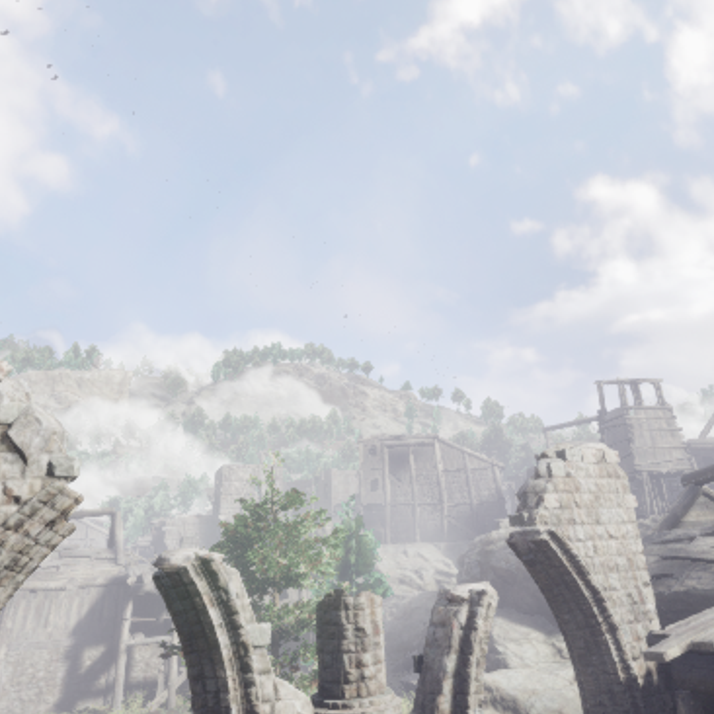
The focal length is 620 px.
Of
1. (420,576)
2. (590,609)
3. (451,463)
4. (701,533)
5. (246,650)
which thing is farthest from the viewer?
(451,463)

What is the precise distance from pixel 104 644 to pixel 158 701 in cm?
407

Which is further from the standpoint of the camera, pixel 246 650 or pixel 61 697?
pixel 61 697

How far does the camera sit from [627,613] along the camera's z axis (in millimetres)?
13029

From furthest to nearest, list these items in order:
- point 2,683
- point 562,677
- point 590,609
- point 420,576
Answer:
1. point 420,576
2. point 2,683
3. point 562,677
4. point 590,609

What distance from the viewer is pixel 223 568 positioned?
8.91 meters

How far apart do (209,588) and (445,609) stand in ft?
14.0

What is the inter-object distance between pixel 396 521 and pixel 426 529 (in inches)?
102

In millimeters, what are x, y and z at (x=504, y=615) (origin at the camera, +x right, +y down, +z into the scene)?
(6490, 11002, 29159)

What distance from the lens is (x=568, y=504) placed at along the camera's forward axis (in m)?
13.0

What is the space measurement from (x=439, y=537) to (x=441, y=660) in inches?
1854

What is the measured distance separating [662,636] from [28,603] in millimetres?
30208

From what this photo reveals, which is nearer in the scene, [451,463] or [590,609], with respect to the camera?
[590,609]

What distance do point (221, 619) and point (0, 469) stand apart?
10.9ft

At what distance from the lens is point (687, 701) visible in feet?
37.1

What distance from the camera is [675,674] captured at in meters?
11.4

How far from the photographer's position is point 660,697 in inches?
508

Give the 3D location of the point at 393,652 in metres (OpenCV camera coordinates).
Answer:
(2.13, 16.43, 38.46)

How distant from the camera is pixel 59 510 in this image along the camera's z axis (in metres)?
8.00

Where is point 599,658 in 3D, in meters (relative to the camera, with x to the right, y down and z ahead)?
(4.50, 5.43, 12.41)

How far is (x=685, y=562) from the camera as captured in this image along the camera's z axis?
15324 mm

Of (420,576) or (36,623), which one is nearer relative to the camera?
(36,623)

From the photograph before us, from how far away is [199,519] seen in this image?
63.0m
